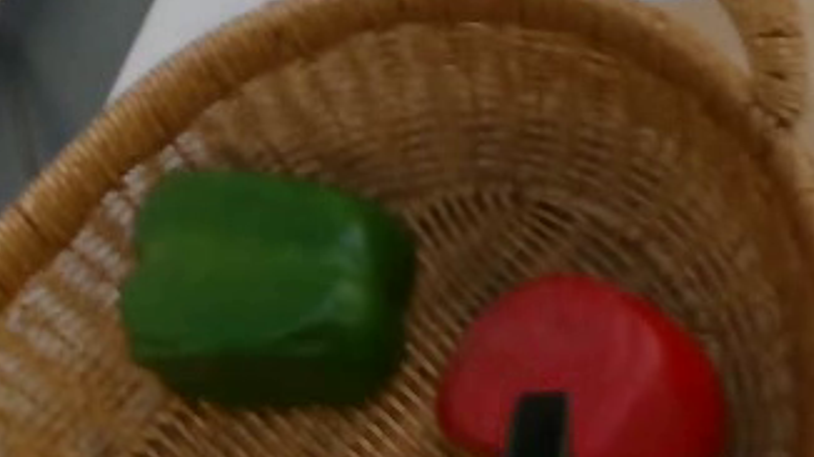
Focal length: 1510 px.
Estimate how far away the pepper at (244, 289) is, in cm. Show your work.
True size: about 8.1 cm
Opposite edges: (135, 271), (403, 316)
Size in pixels = sqrt((403 - 135)^2 + (316 - 271)^2) = 272 px
Distance from the camera = focal length * true size / size in pixels = 1510 * 8.1 / 272 = 45.0 cm
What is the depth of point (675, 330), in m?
0.430
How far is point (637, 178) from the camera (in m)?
0.500
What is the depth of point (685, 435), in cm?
42.1
